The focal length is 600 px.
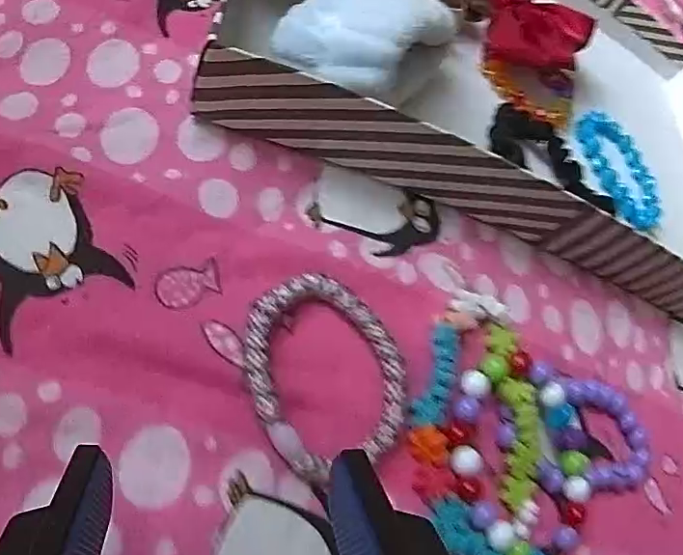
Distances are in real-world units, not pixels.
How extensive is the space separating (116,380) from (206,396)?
0.026 meters

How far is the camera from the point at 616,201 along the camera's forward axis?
0.282 metres

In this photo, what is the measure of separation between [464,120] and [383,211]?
0.242 feet

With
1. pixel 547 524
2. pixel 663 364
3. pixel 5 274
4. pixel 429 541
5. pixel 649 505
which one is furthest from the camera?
pixel 663 364

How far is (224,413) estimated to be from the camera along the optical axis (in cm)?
15.9

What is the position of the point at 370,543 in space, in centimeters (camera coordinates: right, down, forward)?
(0.6, 4.3, 9.0)

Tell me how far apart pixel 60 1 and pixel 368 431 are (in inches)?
7.55

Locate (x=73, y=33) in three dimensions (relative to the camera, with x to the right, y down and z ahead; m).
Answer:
(-0.094, -0.093, 0.191)

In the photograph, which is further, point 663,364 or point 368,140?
point 663,364

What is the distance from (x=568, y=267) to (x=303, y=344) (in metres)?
0.134

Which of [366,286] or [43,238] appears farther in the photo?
[366,286]

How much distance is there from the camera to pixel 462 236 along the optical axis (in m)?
0.227

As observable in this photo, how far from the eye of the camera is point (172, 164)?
18.7 centimetres

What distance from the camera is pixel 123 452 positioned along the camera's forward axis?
143 millimetres

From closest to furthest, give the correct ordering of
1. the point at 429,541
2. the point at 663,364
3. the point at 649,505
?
the point at 429,541 → the point at 649,505 → the point at 663,364

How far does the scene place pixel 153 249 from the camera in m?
0.172

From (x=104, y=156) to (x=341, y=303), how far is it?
8.9 cm

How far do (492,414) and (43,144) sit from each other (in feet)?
0.574

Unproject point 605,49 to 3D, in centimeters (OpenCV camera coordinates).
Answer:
(18.9, -15.7, 36.5)

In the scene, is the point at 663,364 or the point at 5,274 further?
the point at 663,364

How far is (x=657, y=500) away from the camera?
220 millimetres

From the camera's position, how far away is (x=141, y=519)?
0.450 feet

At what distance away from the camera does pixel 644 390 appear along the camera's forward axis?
0.793ft
